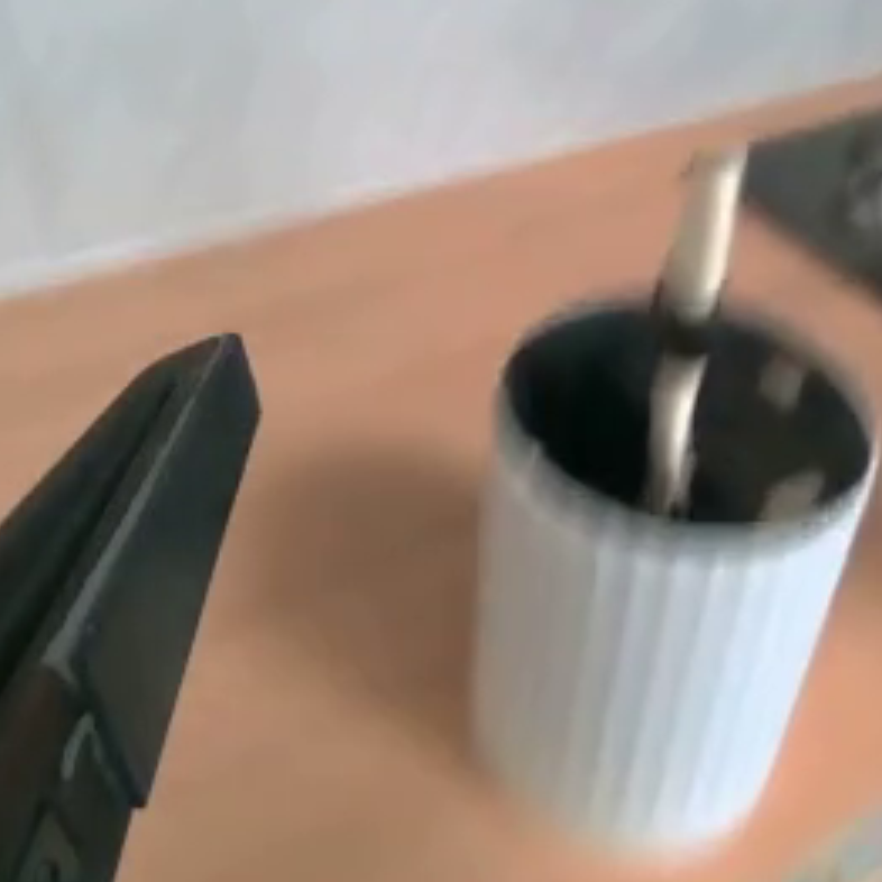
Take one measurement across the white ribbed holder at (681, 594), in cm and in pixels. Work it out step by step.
Actual size ≈ 13.4 cm
Endpoints: (481, 566), (825, 615)
Size in pixels = √((825 - 481)² + (615 - 566)²) = 347 px
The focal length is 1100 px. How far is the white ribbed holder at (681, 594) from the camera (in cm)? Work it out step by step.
Depth = focal length · actual size / size in pixels = 1100 · 13.4 / 347 = 42.5 cm
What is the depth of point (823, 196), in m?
0.965
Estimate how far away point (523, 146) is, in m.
0.981
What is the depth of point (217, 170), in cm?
82.1
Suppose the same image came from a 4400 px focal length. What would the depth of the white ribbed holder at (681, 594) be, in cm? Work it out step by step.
Depth = focal length · actual size / size in pixels = 4400 · 13.4 / 347 = 169.9 cm
